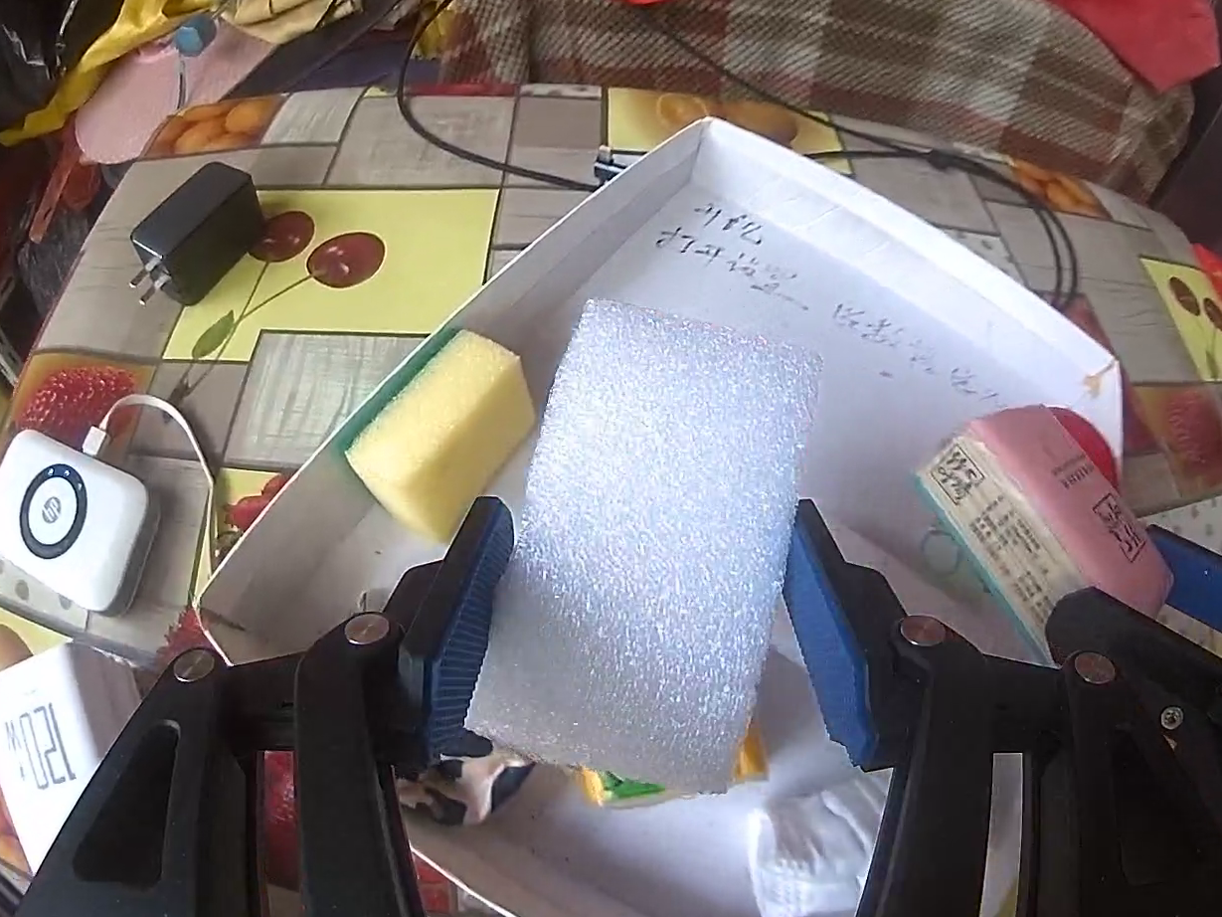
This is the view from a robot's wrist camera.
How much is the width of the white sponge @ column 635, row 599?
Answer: 48 mm
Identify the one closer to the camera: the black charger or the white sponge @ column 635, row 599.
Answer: the white sponge
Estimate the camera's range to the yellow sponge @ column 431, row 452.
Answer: 167 mm
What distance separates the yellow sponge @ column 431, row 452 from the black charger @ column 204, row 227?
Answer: 185 mm
